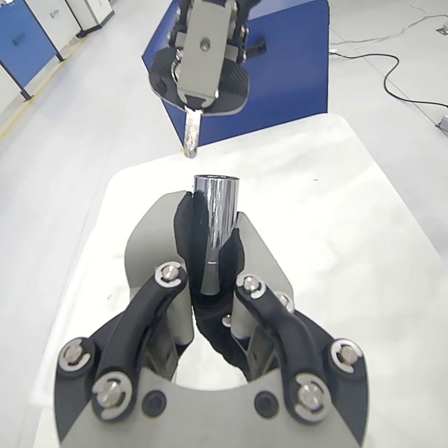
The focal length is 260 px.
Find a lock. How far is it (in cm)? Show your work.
Position in the image: (215, 210)
Opposite edges: (216, 175), (216, 293)
Size in pixels = 293 - 175 = 118 px
True size ≈ 5.0 cm
Depth = focal length * true size / size in pixels = 260 * 5.0 / 118 = 11.0 cm
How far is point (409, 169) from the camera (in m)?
1.178
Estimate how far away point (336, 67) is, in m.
1.891
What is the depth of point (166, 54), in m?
0.151
